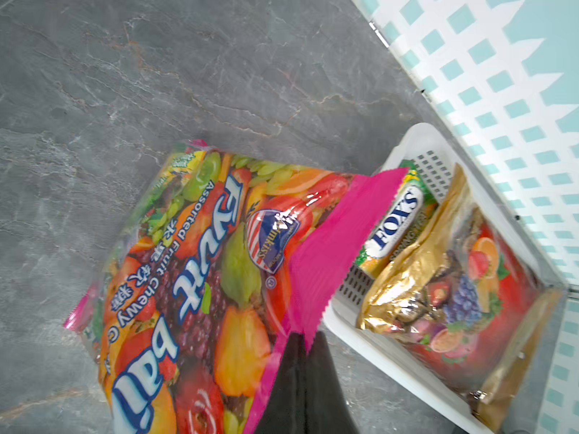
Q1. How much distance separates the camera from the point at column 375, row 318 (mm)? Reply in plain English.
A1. Roughly 275 mm from the viewpoint.

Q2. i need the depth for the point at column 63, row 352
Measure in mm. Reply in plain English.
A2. Close to 256 mm.

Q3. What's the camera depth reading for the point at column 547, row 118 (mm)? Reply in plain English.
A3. It's roughly 385 mm from the lens.

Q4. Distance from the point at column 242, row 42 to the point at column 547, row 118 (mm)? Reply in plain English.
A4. roughly 514 mm

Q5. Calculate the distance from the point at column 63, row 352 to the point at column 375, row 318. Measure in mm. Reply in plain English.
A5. ~321 mm

